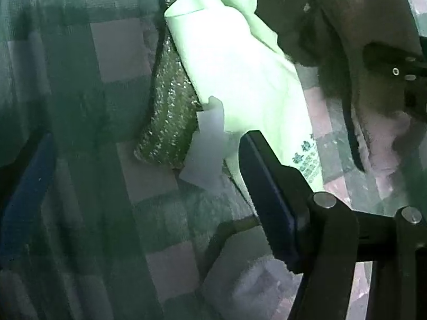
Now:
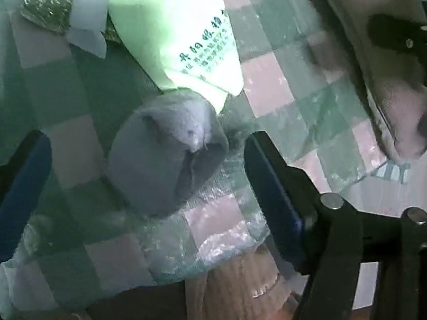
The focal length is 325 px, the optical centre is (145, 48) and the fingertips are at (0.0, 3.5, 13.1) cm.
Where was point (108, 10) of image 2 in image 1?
[223, 155]
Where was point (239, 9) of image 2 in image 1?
[323, 137]
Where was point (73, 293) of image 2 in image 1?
out of view
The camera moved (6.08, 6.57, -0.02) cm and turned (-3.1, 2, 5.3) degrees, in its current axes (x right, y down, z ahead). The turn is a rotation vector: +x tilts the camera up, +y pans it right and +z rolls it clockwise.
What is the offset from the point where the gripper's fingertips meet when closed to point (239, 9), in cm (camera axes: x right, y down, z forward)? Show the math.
Same point in image 1: (323, 137)
Lens distortion: too large to triangulate
Depth ≈ 20.3 cm
Right of the camera ≈ 6.1 cm
Down from the camera ≈ -2.5 cm
From the fingertips = (right, down, depth) - fingertips = (6.1, -2.5, 20.3) - (0.0, 3.5, 13.1) = (6.1, -6.0, 7.2) cm
Between the fingers? no
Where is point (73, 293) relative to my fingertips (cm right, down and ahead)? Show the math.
Same point in image 1: out of view, so can't triangulate
Depth ≈ 14.1 cm
Right of the camera ≈ -4.1 cm
Down from the camera ≈ 13.7 cm
From the fingertips = (right, down, depth) - fingertips = (-4.1, 13.7, 14.1) - (0.0, 3.5, 13.1) = (-4.1, 10.2, 1.0) cm
Between the fingers? no
